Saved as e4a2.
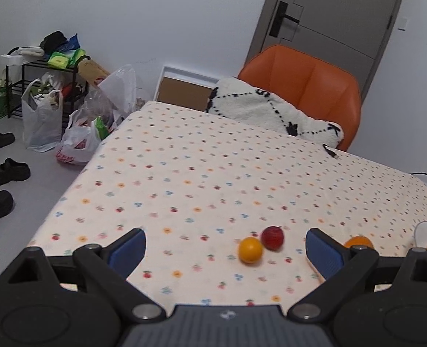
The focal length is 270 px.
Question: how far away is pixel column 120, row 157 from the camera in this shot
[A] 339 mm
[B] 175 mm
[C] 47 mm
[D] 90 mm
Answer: [A]

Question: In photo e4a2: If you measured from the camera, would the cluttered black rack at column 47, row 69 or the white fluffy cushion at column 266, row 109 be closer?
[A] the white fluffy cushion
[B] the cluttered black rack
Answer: [A]

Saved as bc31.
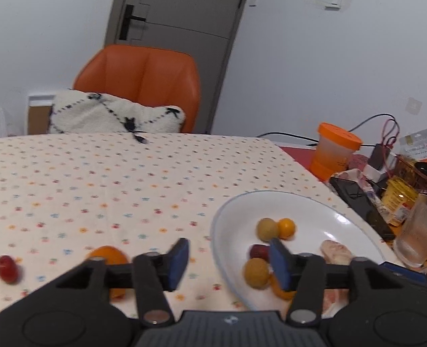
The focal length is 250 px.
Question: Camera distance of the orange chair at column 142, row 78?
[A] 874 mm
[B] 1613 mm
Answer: [A]

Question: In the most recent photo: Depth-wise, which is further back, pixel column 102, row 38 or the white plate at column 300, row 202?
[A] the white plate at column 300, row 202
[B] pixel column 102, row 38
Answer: [B]

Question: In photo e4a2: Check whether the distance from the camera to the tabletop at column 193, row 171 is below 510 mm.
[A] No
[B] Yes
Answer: [B]

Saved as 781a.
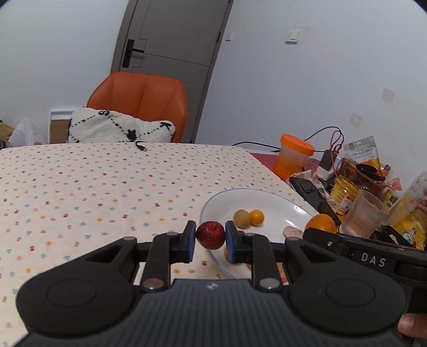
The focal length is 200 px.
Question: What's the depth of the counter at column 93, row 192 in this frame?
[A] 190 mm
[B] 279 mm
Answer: [B]

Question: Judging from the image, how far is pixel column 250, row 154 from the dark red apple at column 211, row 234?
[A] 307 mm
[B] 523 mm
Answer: [B]

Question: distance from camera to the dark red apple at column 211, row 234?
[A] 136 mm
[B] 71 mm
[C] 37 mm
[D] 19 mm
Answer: [A]

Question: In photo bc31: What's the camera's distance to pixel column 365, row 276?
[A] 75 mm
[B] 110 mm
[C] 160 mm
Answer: [A]

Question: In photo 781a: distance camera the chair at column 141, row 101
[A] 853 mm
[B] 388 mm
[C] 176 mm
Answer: [A]

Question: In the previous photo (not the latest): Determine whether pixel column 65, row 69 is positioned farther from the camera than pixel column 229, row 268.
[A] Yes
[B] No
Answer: [A]

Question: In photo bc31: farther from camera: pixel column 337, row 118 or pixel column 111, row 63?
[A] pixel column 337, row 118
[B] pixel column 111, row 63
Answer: [A]

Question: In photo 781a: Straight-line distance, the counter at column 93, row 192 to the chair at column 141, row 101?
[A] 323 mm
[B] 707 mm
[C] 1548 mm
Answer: [B]

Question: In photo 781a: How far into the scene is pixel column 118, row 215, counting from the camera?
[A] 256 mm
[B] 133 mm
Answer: [A]

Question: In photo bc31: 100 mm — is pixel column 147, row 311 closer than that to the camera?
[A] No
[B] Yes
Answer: [B]

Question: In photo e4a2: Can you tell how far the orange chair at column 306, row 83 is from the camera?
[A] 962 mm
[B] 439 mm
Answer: [A]

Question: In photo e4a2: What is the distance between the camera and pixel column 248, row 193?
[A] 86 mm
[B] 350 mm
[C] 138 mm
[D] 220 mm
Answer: [B]

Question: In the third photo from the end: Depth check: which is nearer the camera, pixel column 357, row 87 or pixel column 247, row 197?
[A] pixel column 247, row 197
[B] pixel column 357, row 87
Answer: [A]

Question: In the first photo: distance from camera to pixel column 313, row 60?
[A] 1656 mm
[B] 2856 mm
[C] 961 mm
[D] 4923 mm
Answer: [C]

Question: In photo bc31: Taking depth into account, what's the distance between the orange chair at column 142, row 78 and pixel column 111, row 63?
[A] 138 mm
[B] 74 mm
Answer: [A]

